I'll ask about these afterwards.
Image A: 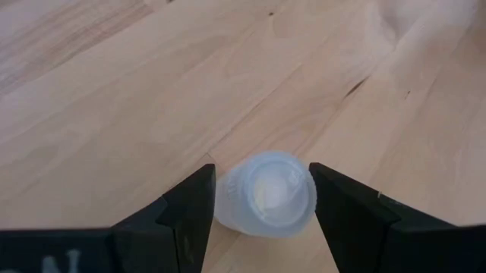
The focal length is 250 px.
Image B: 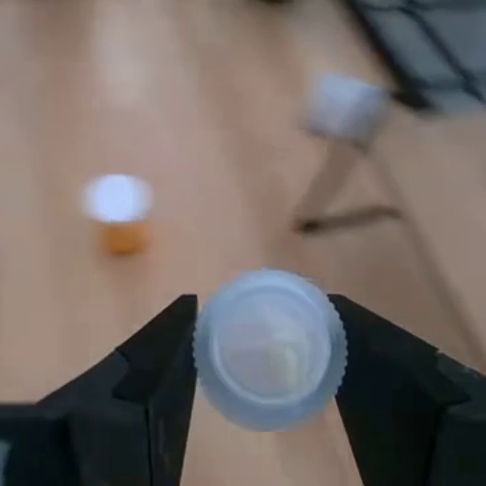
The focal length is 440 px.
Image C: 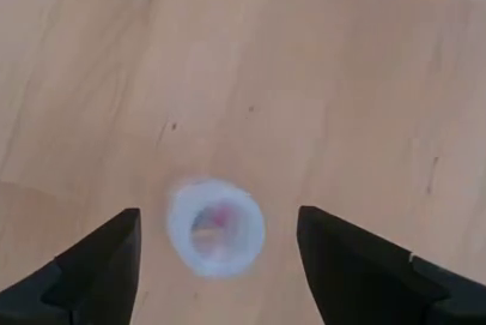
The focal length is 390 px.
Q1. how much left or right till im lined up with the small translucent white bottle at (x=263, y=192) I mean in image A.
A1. 0.3 centimetres to the left

